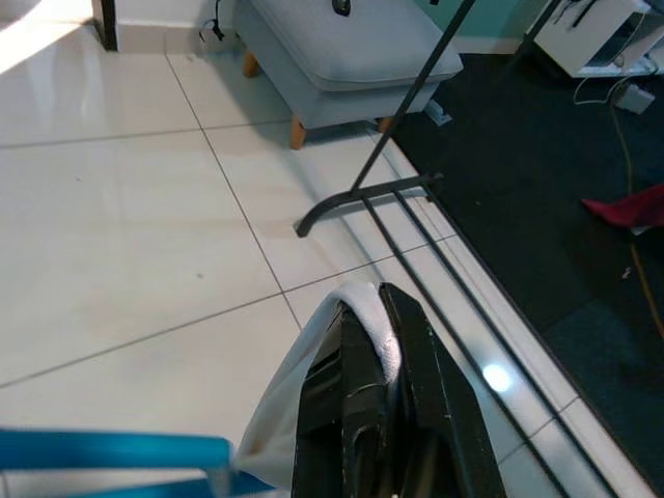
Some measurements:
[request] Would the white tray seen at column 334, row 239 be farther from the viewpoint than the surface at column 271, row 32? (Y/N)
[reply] not in view
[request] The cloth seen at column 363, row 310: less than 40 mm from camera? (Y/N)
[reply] N
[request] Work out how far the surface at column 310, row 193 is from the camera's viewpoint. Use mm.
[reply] 1074 mm
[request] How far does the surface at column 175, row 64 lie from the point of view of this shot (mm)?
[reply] 1179 mm
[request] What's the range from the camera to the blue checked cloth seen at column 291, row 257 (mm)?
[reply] blue checked cloth not found
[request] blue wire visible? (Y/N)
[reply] N
